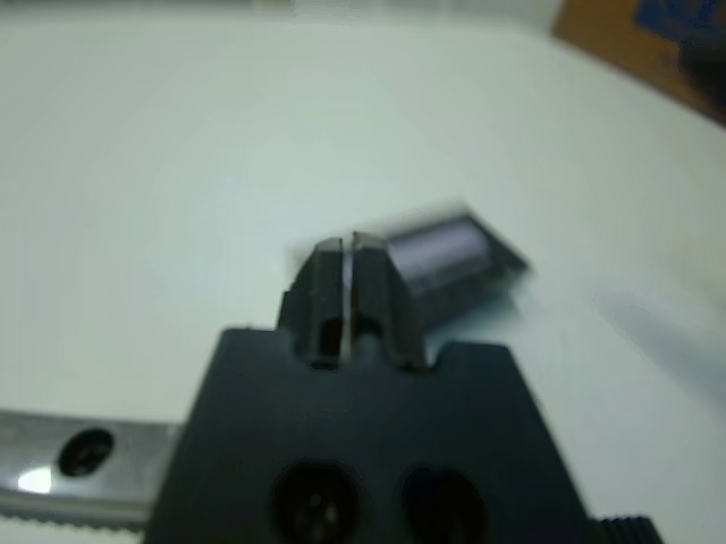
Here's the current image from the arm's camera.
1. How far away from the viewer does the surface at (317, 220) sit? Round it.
about 22 centimeters
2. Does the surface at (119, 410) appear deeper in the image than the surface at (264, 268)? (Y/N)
N
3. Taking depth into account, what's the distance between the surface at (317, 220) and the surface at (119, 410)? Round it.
about 15 centimeters
